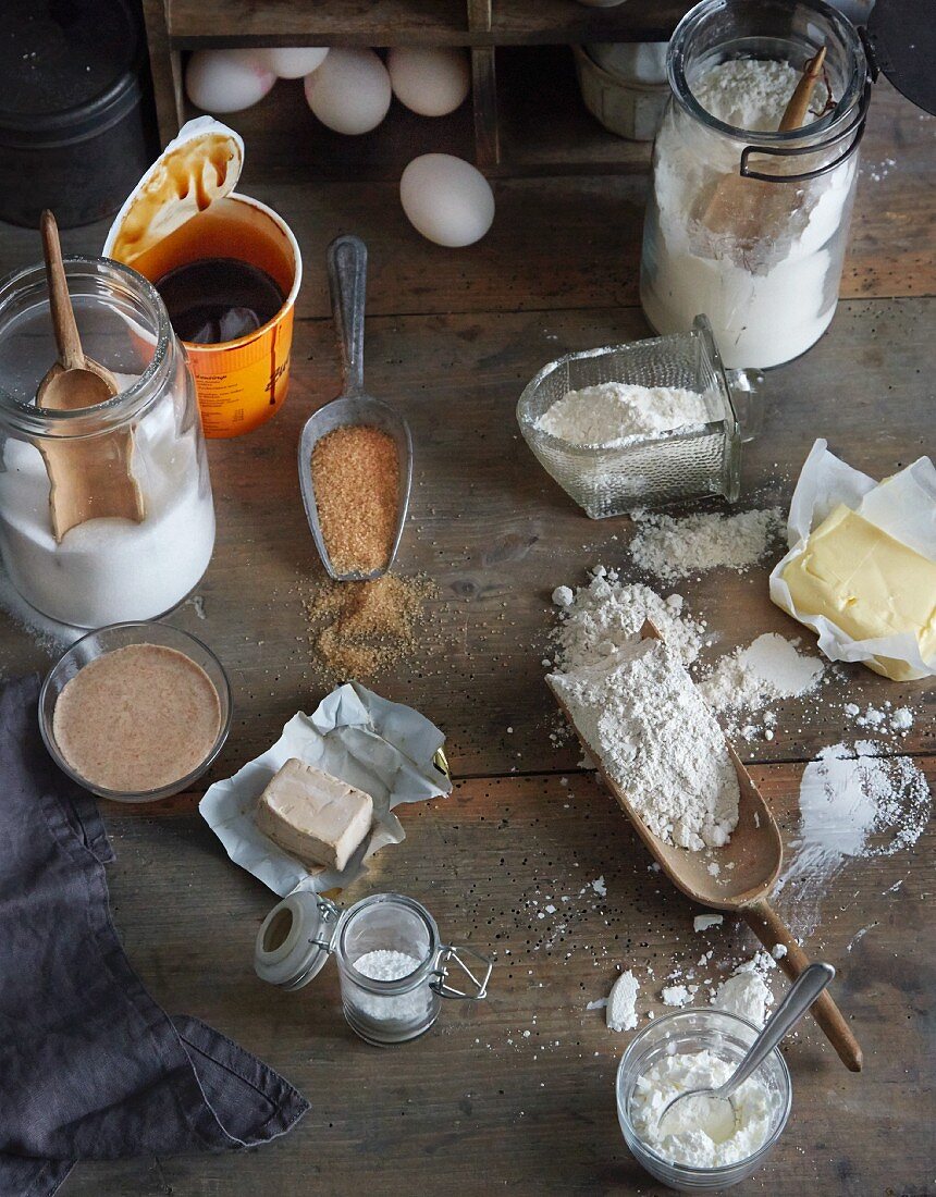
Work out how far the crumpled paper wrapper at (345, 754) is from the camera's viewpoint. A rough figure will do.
Roughly 1215mm.
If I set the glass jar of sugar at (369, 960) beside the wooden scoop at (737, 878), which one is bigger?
The bigger one is the wooden scoop.
